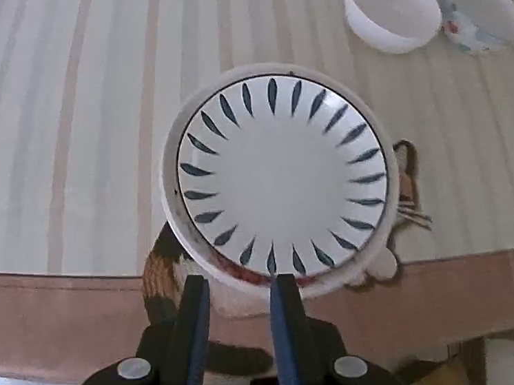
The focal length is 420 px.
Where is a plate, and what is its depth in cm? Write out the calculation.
Location: (280, 169)
Edge pixels: (162, 179), (396, 179)
Apparent size = 396 - 162 = 234 px
True size ≈ 19.9 cm
Depth = focal length * true size / apparent size = 420 * 19.9 / 234 = 35.7 cm
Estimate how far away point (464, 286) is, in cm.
37.1
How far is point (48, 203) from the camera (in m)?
0.358
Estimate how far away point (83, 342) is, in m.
0.321
